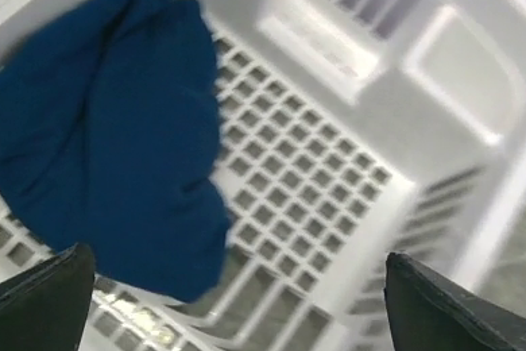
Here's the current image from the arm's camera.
The distance from the camera to the white slotted basket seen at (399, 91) comes out to forty-one centimetres.
The side offset from the fingertips to the white slotted basket works out to eleven centimetres to the right.
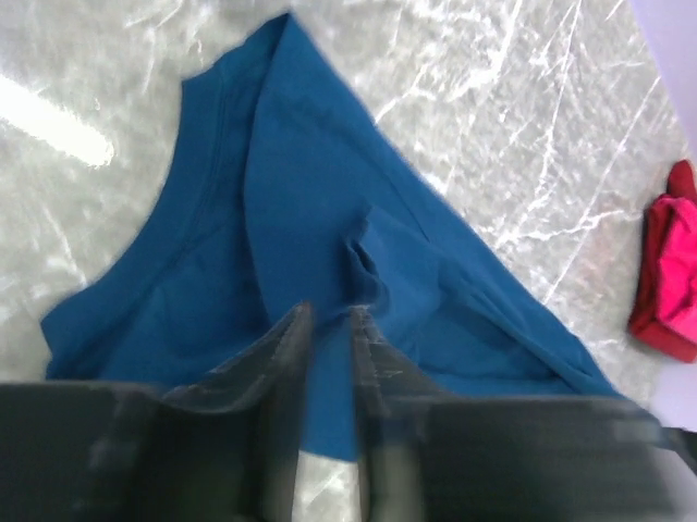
The distance from the camera to the blue cloth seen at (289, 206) comes out to twenty-eight centimetres.
The side offset from the fingertips to the blue cloth works out to three centimetres to the left.
